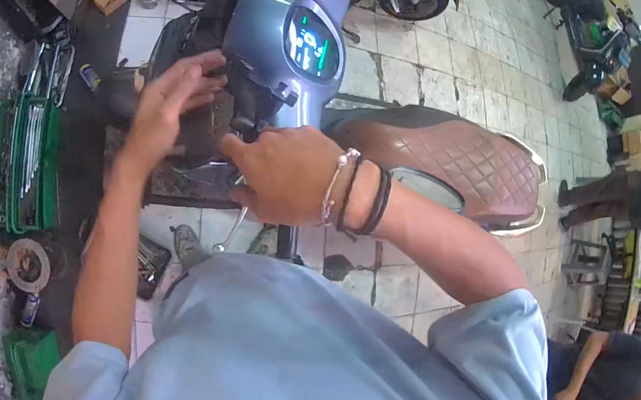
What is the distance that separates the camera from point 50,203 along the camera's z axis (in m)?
1.052

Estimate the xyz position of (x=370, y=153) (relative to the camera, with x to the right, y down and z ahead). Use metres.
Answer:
(0.138, -0.124, 0.887)

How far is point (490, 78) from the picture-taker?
214.5cm

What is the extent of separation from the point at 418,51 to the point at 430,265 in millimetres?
1940

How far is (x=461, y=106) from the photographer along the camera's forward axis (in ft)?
6.534

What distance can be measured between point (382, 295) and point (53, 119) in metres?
1.853

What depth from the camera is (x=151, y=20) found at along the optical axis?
1.314m

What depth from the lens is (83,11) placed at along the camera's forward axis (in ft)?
3.808

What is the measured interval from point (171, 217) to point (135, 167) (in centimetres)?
115.2

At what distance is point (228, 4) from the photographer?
1.638 feet

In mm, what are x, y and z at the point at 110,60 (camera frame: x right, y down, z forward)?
(-1010, -673, 1270)

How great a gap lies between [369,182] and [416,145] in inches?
28.01

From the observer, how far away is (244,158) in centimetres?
29.3

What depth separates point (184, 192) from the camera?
1339 mm

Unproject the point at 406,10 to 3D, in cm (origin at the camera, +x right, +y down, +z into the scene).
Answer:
(48.4, -98.5, 150.6)

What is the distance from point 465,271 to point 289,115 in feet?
1.198

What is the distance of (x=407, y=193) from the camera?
0.277m
